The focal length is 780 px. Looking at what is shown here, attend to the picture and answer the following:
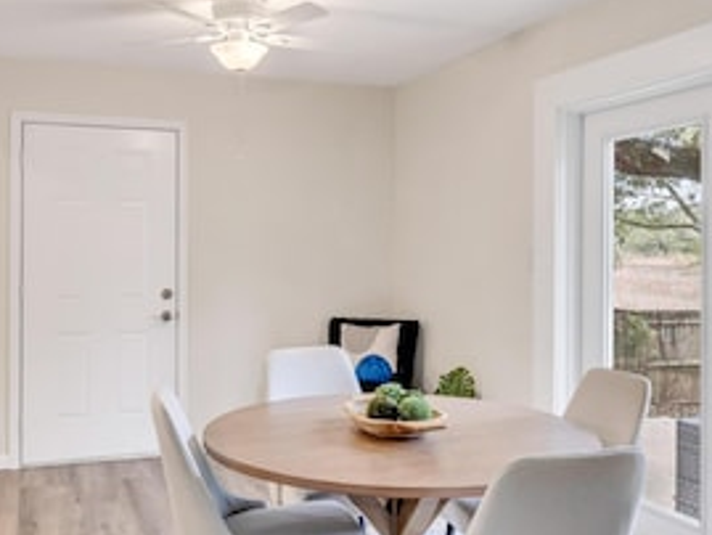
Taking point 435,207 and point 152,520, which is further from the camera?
point 435,207

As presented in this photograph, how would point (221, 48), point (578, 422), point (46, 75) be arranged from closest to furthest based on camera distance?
point (578, 422) → point (221, 48) → point (46, 75)

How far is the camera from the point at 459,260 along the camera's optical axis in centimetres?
445

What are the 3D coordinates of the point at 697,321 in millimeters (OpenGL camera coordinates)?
(1298, -206, -3062)

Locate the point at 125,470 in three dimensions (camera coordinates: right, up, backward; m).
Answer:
(-1.31, -1.15, -4.36)

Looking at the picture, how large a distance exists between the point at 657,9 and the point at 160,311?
3087 mm

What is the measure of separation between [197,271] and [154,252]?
28 centimetres

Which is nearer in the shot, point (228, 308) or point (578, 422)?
point (578, 422)

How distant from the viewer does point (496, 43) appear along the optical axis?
4.05 meters

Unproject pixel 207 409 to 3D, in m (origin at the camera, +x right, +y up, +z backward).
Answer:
(-0.92, -0.87, -4.76)

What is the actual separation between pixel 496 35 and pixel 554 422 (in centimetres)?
225

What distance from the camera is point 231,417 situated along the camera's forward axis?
241 cm

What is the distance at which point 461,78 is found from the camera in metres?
4.39

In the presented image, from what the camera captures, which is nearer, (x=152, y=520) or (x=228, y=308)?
(x=152, y=520)

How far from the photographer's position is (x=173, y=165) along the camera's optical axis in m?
4.64

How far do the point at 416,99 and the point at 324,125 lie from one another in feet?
2.01

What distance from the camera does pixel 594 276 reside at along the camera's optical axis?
358 cm

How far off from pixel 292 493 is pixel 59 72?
3039 millimetres

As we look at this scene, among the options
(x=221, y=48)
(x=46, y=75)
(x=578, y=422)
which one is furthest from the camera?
(x=46, y=75)

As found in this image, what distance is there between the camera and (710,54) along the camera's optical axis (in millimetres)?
2824

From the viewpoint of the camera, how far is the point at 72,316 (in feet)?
14.5

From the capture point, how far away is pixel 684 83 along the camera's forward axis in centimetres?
301

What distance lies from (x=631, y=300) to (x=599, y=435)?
1.09 metres
